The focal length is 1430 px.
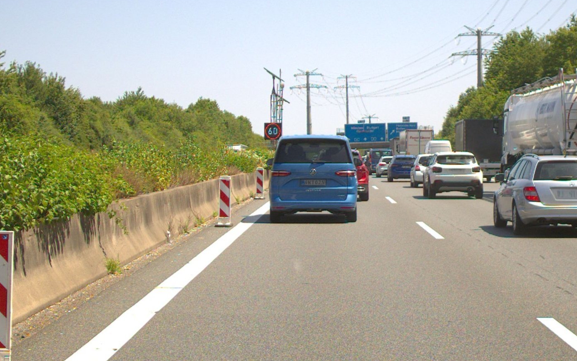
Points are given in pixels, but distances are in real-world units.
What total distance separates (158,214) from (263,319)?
973cm

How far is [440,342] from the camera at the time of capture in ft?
37.7

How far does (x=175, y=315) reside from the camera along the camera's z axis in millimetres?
13210

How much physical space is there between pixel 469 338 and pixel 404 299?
300cm

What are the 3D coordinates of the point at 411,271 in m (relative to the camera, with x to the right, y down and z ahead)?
(1.56, 1.14, 18.08)

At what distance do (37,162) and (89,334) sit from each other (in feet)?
9.01

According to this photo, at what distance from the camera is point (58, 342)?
11.4 meters

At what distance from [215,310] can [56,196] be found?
6.53ft

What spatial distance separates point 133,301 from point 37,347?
10.9 ft

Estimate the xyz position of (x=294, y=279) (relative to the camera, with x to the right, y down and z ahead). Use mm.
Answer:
(78, 1165, 17045)

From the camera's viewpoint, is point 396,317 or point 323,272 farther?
point 323,272

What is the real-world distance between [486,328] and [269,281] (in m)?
4.67

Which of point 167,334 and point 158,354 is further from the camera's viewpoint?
point 167,334

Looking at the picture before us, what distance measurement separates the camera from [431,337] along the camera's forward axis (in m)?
11.6

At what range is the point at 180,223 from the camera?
2463 cm

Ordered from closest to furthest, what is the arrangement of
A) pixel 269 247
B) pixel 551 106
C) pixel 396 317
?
pixel 396 317 → pixel 269 247 → pixel 551 106

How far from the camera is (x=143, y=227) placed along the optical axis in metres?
20.6

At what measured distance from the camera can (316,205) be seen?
1172 inches

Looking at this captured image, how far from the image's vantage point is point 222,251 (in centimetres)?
2148

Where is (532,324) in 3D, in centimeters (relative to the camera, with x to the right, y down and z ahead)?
(213, 125, 1243)

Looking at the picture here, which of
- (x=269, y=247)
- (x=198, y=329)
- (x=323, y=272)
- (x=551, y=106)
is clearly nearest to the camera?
(x=198, y=329)

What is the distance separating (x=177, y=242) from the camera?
76.3ft

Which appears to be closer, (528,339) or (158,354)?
(158,354)
